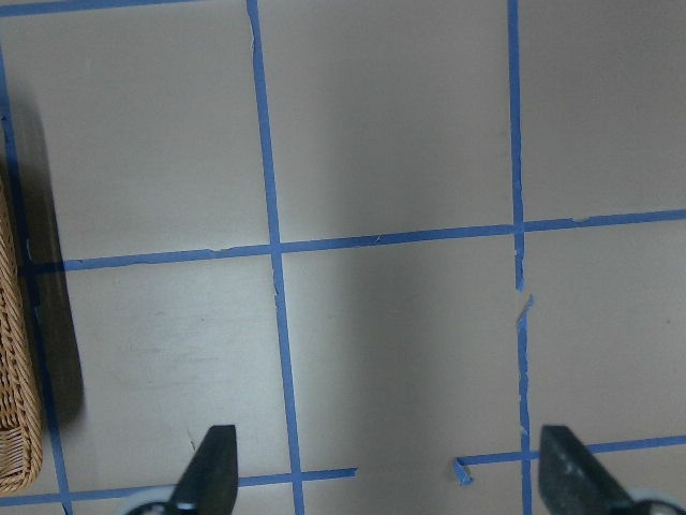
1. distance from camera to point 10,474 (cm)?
44.7 cm
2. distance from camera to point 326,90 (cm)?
47.2 cm
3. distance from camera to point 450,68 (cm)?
47.2 cm
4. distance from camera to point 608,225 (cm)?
49.5 cm
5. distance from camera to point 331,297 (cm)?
49.6 cm
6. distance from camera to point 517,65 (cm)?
47.3 cm
